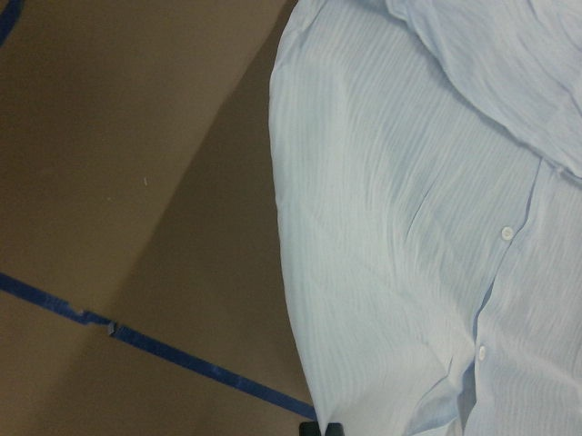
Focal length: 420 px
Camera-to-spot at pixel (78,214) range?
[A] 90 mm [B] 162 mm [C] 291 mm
[C]
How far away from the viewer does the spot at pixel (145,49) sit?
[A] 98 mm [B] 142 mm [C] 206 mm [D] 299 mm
[D]
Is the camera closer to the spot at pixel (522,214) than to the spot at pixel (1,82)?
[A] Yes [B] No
[B]
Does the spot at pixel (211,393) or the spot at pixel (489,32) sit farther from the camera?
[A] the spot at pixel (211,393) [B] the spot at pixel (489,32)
[B]
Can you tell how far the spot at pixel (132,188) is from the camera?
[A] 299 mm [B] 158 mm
[A]
